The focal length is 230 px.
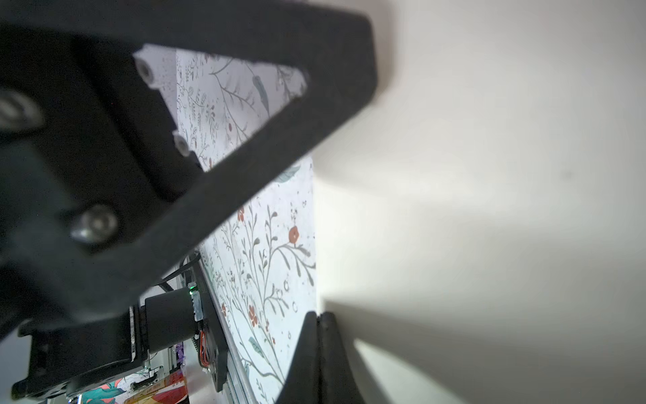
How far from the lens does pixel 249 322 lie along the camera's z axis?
0.181m

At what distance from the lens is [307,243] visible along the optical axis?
10.8 cm

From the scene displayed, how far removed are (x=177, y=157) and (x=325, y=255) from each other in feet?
0.206

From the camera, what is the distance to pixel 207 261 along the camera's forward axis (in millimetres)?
294

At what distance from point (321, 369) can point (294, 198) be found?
6.8cm

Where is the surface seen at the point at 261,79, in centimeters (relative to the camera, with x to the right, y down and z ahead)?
(-3.6, -6.5, 13.4)

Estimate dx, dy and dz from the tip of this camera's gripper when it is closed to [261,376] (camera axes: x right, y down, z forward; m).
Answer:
(-0.045, 0.076, 0.075)

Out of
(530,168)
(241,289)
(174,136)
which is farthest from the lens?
(241,289)

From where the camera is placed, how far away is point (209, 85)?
228mm

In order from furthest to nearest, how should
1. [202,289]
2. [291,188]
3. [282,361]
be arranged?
[202,289], [282,361], [291,188]

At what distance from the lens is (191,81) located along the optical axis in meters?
0.299

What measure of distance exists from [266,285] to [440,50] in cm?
14.5

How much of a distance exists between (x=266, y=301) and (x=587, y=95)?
0.534 ft

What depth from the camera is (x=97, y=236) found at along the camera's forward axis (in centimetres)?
4.4

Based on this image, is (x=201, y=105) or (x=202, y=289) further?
(x=202, y=289)

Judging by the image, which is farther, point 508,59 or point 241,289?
point 241,289

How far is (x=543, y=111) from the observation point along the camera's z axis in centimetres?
3.9

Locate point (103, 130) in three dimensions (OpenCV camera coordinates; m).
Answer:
(-0.047, -0.013, 0.049)

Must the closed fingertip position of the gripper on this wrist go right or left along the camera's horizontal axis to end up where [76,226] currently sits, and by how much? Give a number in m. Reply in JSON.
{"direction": "left", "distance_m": 0.045}

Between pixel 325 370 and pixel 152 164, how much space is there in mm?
72

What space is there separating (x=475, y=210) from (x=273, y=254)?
11.3 cm

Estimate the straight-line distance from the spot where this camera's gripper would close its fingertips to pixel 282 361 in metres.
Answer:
0.067

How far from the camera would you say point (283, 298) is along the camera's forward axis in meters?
0.132

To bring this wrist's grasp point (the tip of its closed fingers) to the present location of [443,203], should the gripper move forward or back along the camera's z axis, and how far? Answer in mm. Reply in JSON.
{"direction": "back", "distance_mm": 43}

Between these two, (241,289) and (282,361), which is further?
(241,289)

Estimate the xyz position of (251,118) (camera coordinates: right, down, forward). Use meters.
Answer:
(-0.047, -0.049, 0.150)

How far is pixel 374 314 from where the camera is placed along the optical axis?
0.076m
